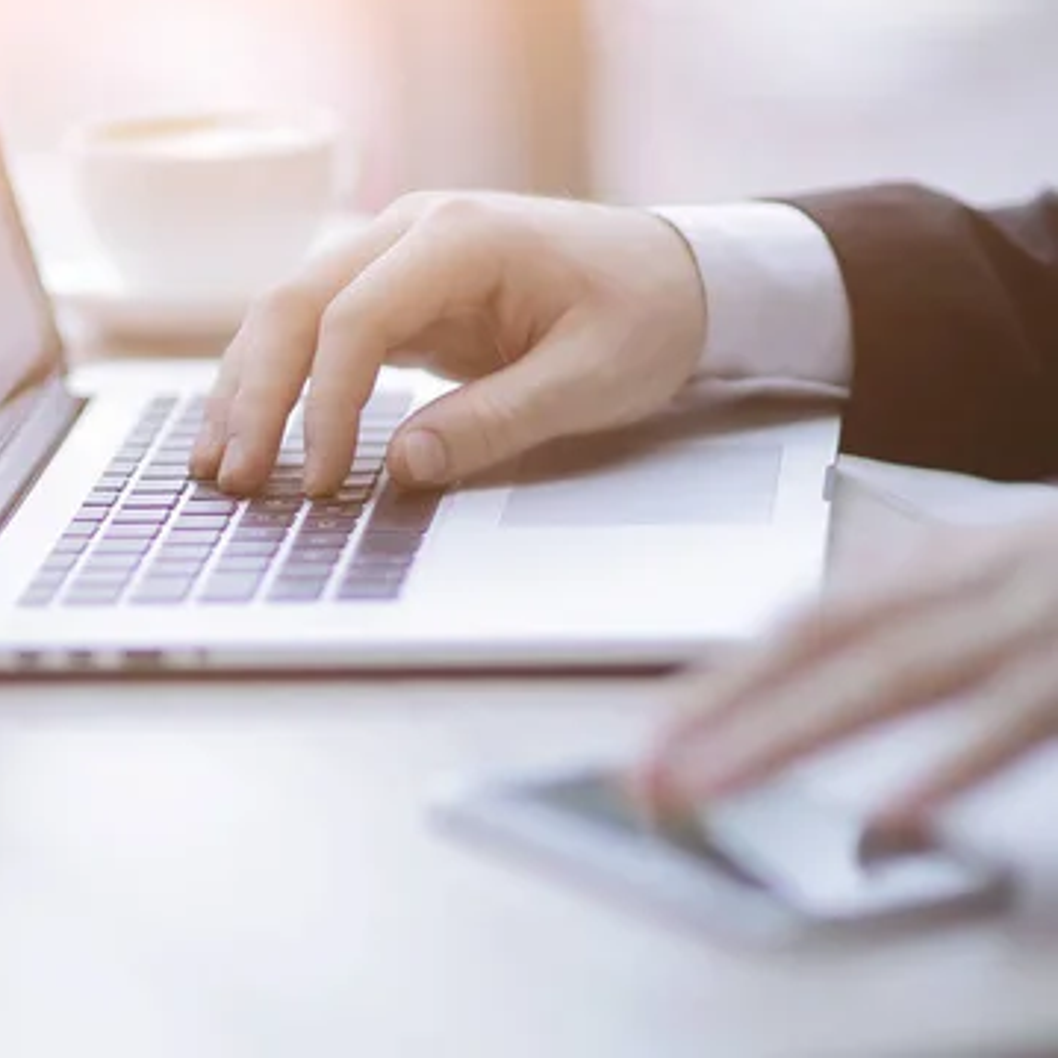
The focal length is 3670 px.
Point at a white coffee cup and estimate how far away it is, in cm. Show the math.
Position in the image: (207, 195)
Opposite edges: (83, 204), (340, 187)
Size in pixels = √((340 - 83)² + (204 - 187)²) = 258 px
Actual size ≈ 9.9 cm
Depth = focal length · actual size / size in pixels = 3670 · 9.9 / 258 = 140.8 cm
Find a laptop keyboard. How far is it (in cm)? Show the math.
Position in the image: (234, 534)
Opposite edges: (54, 546), (434, 511)
Size in pixels = √((434 - 54)² + (546 - 511)²) = 382 px
Actual size ≈ 11.2 cm
Depth = focal length · actual size / size in pixels = 3670 · 11.2 / 382 = 107.6 cm
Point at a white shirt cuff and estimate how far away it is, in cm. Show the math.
Position in the image: (767, 296)
Opposite edges: (714, 207), (826, 387)
Size in pixels = √((826 - 714)² + (387 - 207)²) = 212 px
Actual size ≈ 6.9 cm
Depth = focal length · actual size / size in pixels = 3670 · 6.9 / 212 = 119.4 cm
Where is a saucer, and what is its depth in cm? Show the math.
Position in the image: (154, 305)
Opposite edges: (57, 307), (363, 225)
Size in pixels = √((363 - 57)² + (307 - 225)²) = 317 px
Actual size ≈ 12.3 cm
Depth = focal length · actual size / size in pixels = 3670 · 12.3 / 317 = 142.4 cm
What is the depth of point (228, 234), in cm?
141.2
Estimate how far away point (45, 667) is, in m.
1.010
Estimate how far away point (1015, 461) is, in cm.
124.6
